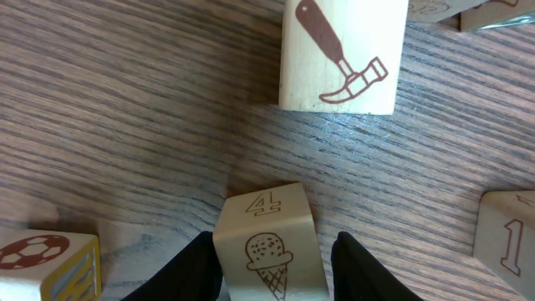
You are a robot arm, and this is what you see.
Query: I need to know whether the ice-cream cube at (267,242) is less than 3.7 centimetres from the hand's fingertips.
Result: yes
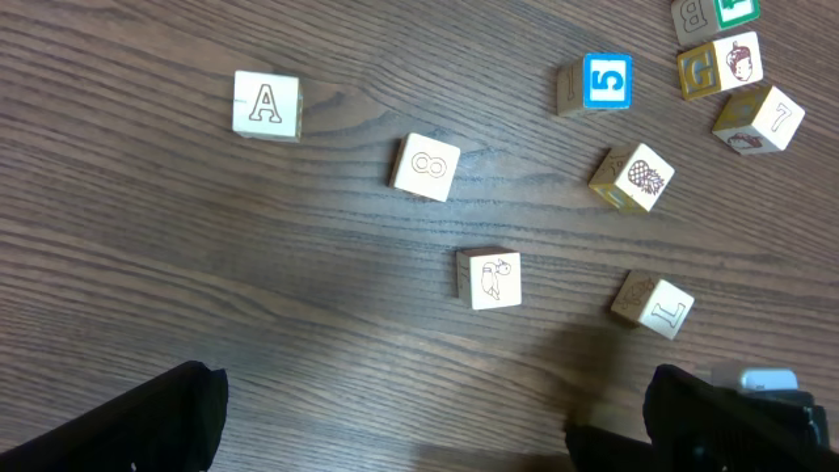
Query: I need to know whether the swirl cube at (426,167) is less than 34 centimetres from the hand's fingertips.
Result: yes
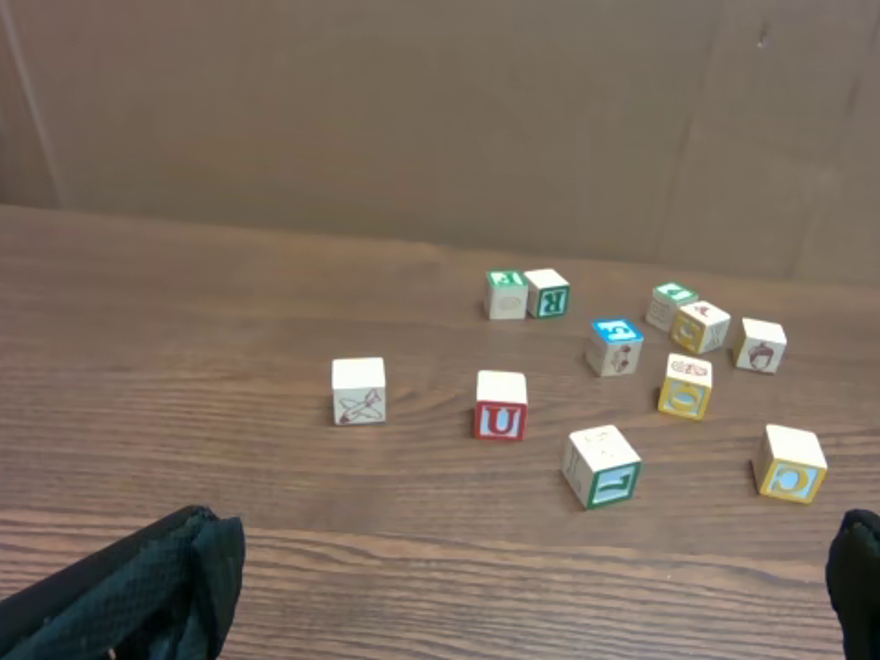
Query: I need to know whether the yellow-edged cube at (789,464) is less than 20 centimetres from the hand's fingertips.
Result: no
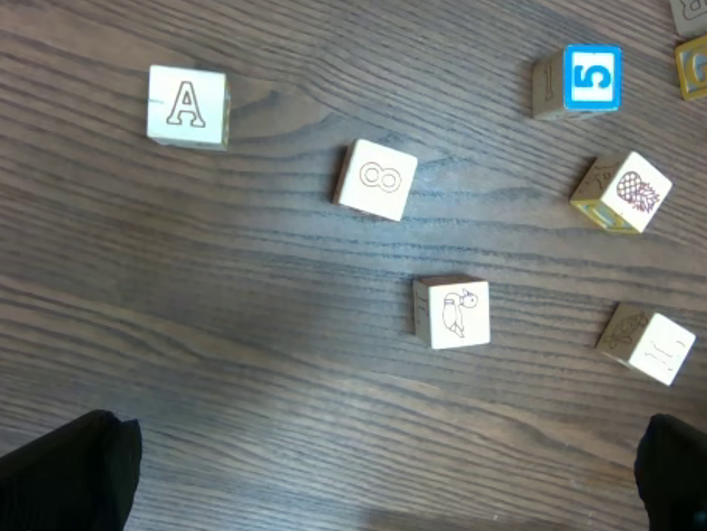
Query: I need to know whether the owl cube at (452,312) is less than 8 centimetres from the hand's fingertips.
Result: no
